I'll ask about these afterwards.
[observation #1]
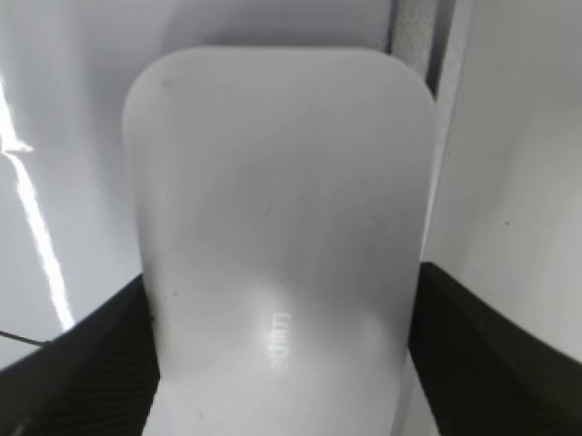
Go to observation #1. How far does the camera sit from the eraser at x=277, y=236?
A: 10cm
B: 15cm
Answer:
A: 10cm
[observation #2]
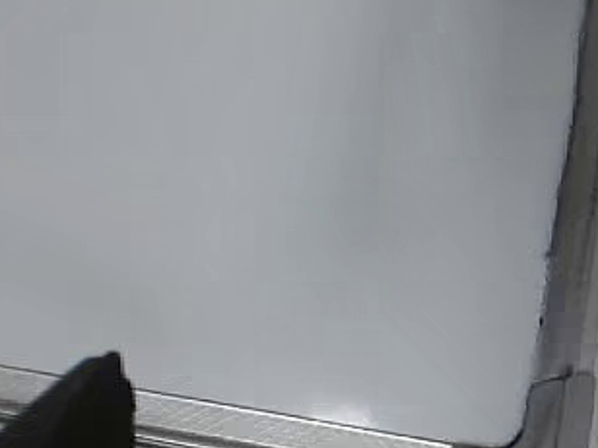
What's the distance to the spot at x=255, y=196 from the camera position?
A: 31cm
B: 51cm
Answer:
A: 31cm
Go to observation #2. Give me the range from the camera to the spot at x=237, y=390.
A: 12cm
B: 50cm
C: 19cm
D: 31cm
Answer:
D: 31cm
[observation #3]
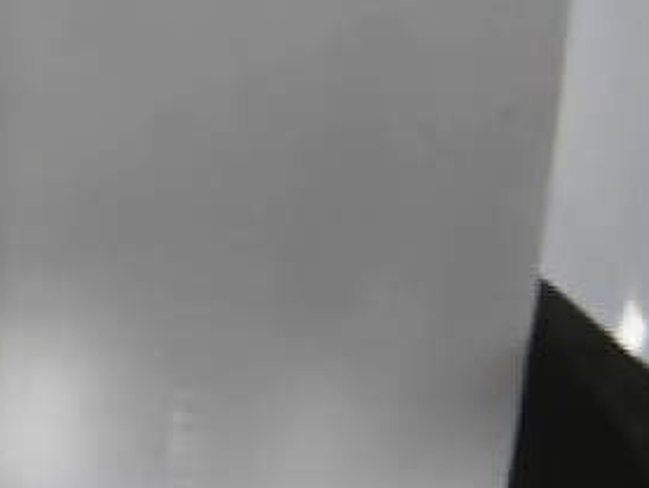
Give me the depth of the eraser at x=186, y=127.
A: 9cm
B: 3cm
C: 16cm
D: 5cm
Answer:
A: 9cm
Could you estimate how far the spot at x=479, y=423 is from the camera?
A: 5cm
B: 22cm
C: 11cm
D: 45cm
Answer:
C: 11cm
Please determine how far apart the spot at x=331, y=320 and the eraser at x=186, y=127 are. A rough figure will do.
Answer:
2cm
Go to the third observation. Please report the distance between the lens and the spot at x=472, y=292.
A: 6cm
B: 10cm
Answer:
B: 10cm
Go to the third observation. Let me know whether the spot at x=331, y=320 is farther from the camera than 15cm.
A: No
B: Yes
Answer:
A: No
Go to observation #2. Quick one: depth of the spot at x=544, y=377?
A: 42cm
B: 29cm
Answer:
B: 29cm
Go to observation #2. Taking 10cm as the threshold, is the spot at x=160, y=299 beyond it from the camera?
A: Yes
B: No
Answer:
A: Yes
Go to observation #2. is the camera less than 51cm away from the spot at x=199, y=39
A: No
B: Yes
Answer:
B: Yes
